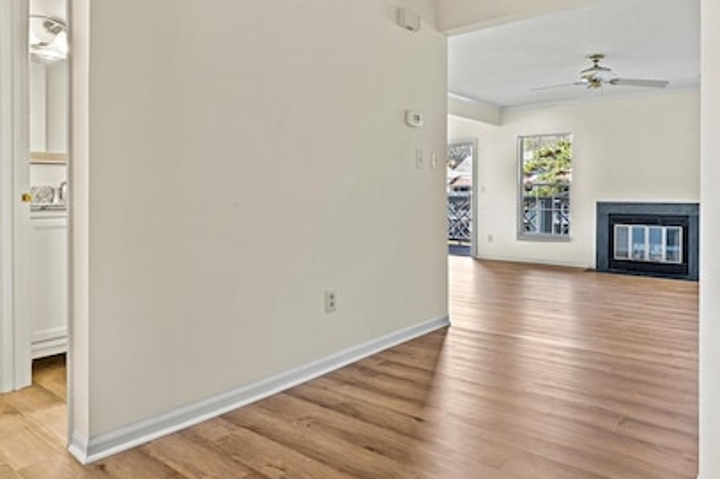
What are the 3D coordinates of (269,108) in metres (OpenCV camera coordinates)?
(-0.45, -0.65, 2.53)

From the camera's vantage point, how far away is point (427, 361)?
3147mm

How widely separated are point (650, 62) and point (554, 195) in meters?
2.77

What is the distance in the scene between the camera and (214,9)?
225 cm

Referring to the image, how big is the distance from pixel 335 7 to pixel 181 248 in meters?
1.62

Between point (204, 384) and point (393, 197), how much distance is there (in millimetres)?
1654

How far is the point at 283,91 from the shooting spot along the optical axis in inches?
102

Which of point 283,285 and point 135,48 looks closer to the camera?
point 135,48

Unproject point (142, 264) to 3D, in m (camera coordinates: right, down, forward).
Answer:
(-0.86, 0.09, 2.08)

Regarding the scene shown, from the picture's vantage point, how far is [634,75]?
6015 millimetres

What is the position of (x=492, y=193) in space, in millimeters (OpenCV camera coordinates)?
(2158, -771, 8508)

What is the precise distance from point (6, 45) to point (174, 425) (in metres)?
1.97

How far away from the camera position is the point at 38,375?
9.46ft

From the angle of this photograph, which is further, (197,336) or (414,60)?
(414,60)

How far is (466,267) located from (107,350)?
6.04 metres

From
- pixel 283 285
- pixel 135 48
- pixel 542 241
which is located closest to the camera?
pixel 135 48

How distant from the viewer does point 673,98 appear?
6768mm

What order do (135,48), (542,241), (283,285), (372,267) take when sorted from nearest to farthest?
(135,48), (283,285), (372,267), (542,241)

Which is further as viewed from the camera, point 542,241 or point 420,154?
point 542,241

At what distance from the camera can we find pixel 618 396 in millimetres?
2614

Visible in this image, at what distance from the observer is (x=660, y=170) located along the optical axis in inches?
274

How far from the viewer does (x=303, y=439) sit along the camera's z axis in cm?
216

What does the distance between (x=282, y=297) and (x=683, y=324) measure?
3.29 metres
